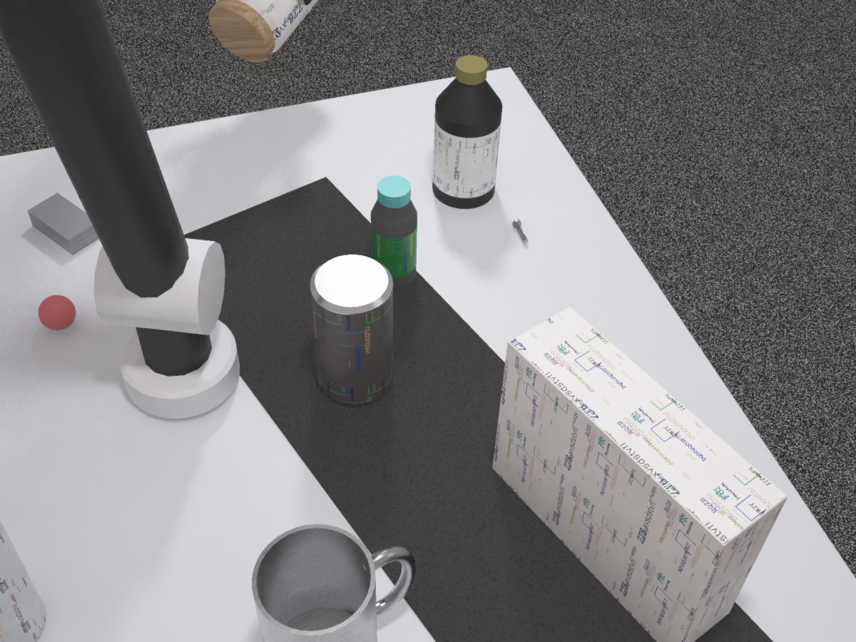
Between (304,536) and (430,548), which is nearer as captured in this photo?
(304,536)

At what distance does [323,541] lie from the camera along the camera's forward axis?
0.70 metres

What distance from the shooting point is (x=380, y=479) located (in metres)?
0.84

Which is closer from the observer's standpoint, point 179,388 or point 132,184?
point 132,184

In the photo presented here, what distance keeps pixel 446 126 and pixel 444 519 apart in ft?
1.29

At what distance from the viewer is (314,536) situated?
0.69 meters

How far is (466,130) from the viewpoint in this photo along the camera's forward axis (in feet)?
3.29

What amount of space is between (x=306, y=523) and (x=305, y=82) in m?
1.83

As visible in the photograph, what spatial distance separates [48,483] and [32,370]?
0.411ft

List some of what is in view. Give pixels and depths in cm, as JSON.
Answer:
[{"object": "bottle", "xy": [466, 137], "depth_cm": 100.7}]

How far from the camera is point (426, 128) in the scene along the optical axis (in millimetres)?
1166

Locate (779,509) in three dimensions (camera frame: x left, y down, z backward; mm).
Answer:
(-224, 120, -664)

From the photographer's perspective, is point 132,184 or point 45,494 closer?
point 132,184

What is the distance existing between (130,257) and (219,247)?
10.1cm

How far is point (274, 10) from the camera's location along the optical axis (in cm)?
103.9

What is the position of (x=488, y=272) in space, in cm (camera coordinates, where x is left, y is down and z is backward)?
(-5.9, -4.7, -101.2)

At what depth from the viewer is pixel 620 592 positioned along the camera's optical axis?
0.77 meters

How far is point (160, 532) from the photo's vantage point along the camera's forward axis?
809 mm
